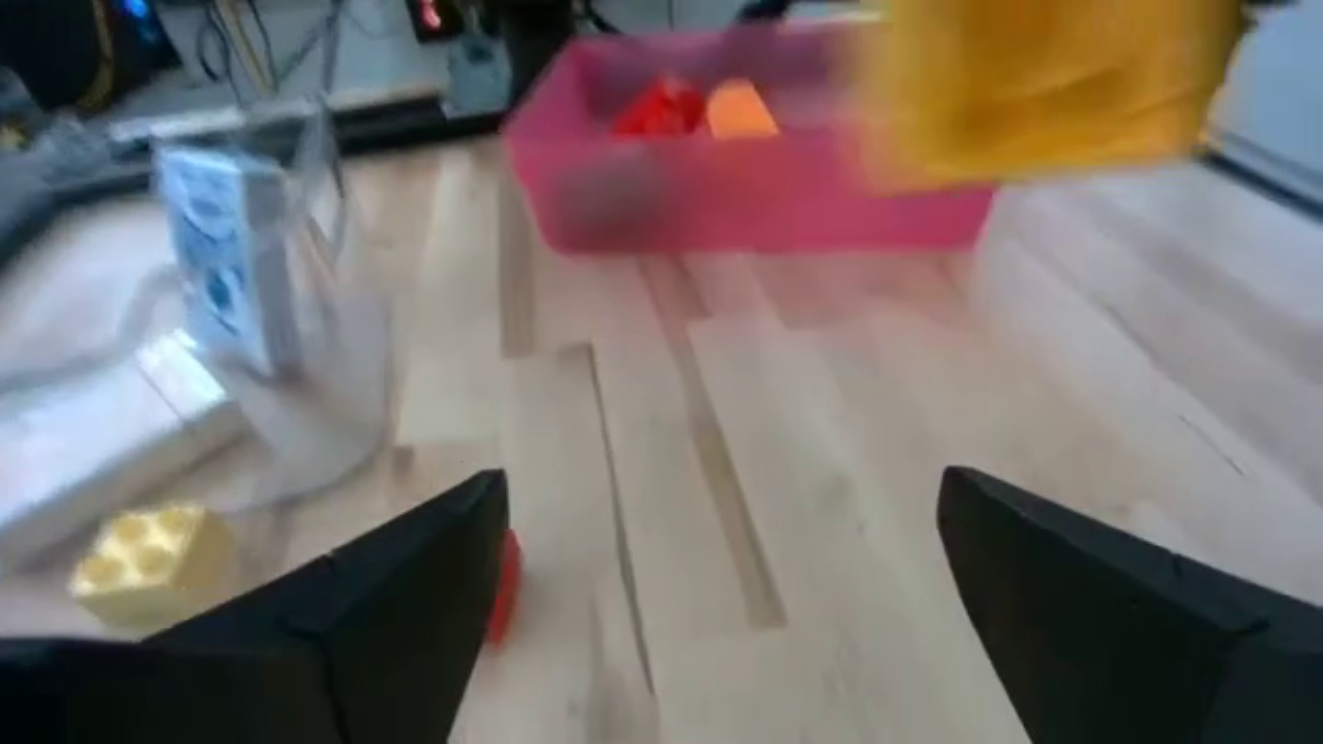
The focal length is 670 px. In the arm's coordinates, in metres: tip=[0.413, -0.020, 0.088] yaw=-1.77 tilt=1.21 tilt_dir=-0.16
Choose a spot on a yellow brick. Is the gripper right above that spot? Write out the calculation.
Yellow brick: pixel (154, 575)
Where the gripper would land: (744, 743)
Gap right in the image ~ -0.185 m
Gap up in the image ~ 0.049 m
Image right, in the arm's axes = (cos(yaw), sin(yaw)) = (cos(-1.77), sin(-1.77)) = (-0.198, -0.980)
Image up, in the arm's axes = (-sin(yaw), cos(yaw)) = (0.980, -0.198)
Move = gap right * image right + gap up * image up = -0.185 * (-0.198, -0.980) + 0.049 * (0.980, -0.198) = (0.085, 0.172) m
Target = tip + move = (0.413, -0.020) + (0.085, 0.172) = (0.498, 0.152) m
Distance to move = sqrt(0.085**2 + 0.172**2) = 0.192 m
Lined up (within 0.02 m)? 0.192 >= 0.02, so no
